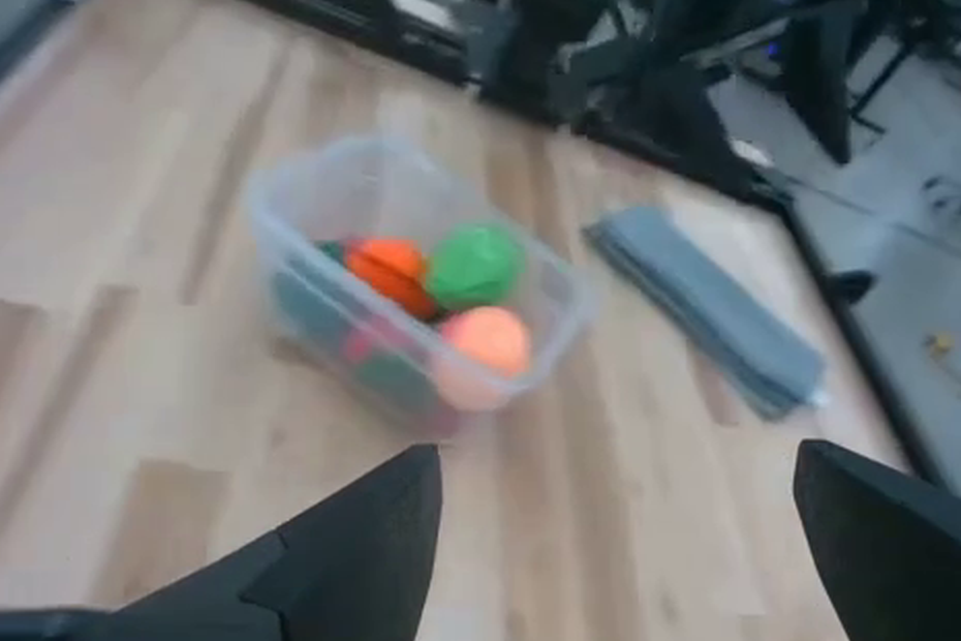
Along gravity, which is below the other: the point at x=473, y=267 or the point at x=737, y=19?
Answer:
point at x=473, y=267
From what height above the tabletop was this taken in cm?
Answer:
30.9
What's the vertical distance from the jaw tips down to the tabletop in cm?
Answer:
23.1
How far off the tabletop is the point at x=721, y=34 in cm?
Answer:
22.7
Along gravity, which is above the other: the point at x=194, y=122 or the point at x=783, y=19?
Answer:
point at x=783, y=19
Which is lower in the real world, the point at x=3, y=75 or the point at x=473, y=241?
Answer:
point at x=3, y=75
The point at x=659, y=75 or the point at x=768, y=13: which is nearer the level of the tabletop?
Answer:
point at x=659, y=75
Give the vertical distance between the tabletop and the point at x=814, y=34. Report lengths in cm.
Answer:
24.8
